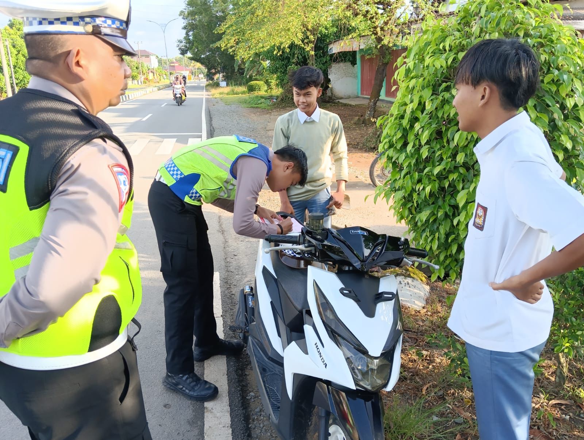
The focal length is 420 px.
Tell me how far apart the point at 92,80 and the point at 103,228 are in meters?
0.44

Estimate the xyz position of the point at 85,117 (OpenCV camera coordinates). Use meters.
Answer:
(-0.58, -0.29, 1.18)

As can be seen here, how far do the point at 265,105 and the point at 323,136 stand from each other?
1957 cm

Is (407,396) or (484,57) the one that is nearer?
(484,57)

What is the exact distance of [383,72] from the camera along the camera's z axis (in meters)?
12.7

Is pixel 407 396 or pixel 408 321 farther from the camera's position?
pixel 408 321

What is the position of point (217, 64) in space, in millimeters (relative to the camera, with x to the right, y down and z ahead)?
(-8405, -17615, 48031)

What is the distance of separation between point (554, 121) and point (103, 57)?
96.9 inches

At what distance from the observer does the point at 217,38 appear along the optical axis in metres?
45.7

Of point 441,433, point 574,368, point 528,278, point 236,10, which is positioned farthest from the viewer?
point 236,10

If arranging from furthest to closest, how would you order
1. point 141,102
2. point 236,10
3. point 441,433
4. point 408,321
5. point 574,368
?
point 141,102 → point 236,10 → point 408,321 → point 574,368 → point 441,433

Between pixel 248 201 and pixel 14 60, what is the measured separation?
31.0 m

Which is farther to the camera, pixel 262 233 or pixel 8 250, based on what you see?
pixel 262 233

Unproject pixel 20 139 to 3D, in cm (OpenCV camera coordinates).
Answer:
(-69, -21, 108)

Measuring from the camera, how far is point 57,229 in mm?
1065

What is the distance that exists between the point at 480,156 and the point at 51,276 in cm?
143

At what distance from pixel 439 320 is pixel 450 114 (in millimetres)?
1605

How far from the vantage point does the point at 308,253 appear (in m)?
1.97

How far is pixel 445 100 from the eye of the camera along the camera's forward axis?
2.76m

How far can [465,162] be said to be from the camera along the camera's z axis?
281 centimetres

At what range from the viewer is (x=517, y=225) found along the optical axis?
1372mm

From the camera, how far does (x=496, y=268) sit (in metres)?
1.47

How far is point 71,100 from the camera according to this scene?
1.20 metres
